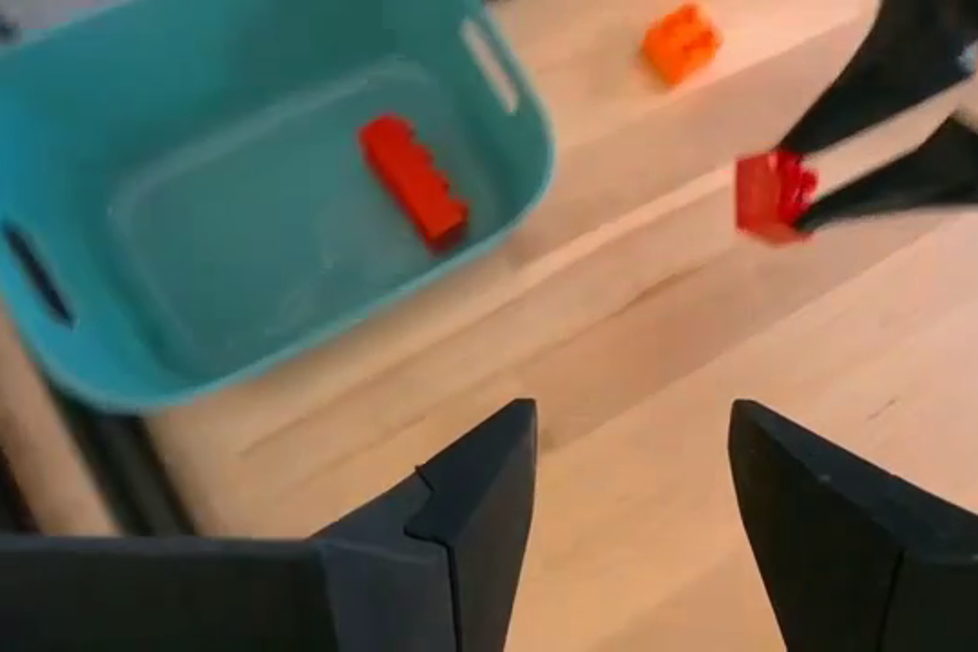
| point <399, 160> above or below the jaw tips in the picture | above |
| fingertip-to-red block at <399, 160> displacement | 9.9 cm to the left / 3.6 cm up / 20.7 cm forward |
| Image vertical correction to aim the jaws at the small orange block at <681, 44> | up |
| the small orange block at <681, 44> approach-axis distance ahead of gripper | 27.4 cm |
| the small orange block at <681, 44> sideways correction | 5.0 cm to the right |
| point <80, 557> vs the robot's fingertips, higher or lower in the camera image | lower |
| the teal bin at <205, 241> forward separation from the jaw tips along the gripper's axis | 19.6 cm |
